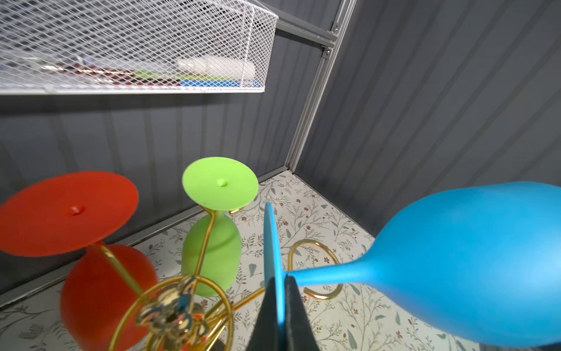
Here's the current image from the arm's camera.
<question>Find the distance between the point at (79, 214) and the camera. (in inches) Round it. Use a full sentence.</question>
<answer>The point at (79, 214) appears at a camera distance of 6 inches.</answer>
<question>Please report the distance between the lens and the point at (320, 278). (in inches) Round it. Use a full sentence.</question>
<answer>The point at (320, 278) appears at a camera distance of 4 inches.</answer>
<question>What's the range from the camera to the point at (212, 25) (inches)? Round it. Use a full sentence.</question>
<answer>In camera coordinates, the point at (212, 25) has a depth of 10 inches.</answer>
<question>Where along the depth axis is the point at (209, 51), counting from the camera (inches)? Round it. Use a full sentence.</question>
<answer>The range from the camera to the point at (209, 51) is 11 inches.</answer>
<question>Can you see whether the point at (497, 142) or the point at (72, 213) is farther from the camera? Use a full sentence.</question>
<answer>Comparing the point at (72, 213) and the point at (497, 142), the more distant object is the point at (497, 142).</answer>
